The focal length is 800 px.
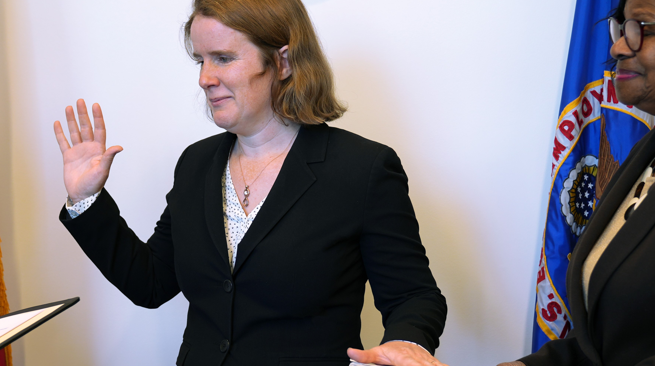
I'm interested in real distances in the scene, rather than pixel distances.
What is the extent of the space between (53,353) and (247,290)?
1256 millimetres

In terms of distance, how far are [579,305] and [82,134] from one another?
1.25m

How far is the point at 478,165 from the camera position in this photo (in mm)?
2605

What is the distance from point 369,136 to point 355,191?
2.60ft

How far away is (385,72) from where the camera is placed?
8.49ft

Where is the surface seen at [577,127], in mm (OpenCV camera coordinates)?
(701, -160, 2390)

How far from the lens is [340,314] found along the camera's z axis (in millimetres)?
1844

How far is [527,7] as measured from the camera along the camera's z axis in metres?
2.54

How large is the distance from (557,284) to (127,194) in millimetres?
1369

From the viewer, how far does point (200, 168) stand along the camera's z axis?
2.03m

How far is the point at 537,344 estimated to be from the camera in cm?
247

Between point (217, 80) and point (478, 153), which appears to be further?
point (478, 153)

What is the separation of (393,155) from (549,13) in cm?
93

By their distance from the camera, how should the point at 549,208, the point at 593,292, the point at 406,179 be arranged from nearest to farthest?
the point at 593,292 → the point at 406,179 → the point at 549,208

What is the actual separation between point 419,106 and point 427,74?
10 centimetres

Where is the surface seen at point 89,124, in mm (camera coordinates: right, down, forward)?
(-630, -155, 2056)

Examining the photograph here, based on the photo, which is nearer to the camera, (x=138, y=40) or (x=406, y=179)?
(x=406, y=179)

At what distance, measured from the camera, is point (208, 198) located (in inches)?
75.6

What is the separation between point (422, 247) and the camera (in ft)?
6.15

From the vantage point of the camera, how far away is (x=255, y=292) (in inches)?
70.7

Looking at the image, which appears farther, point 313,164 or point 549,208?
point 549,208

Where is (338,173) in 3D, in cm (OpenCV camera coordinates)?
(2, -2, 186)

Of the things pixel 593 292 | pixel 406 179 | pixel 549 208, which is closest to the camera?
pixel 593 292
